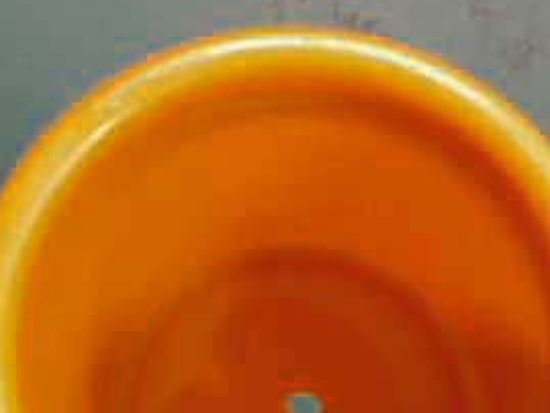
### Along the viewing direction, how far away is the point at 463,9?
0.236 m

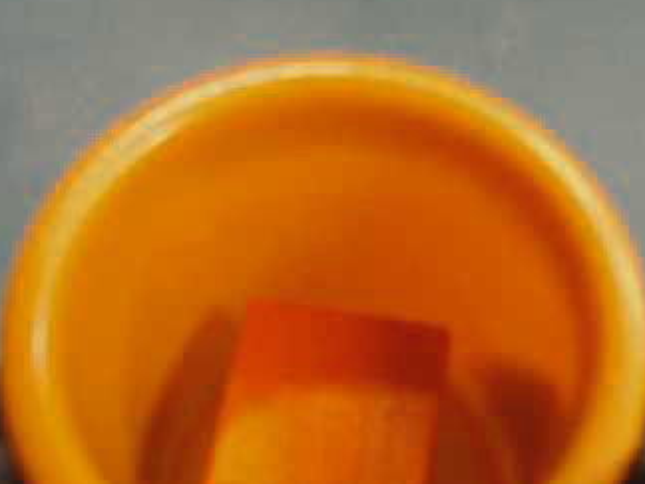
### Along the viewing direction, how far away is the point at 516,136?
0.123 m

